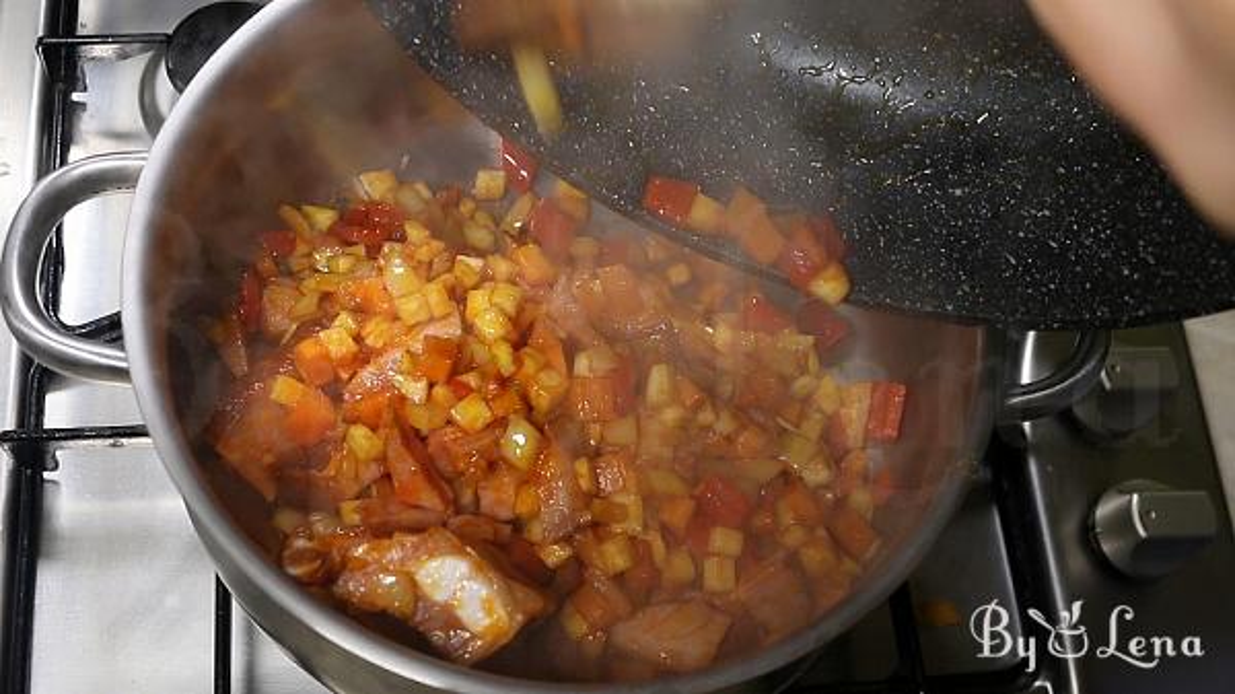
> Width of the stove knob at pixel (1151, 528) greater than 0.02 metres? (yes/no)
yes
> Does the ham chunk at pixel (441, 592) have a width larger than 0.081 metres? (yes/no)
no
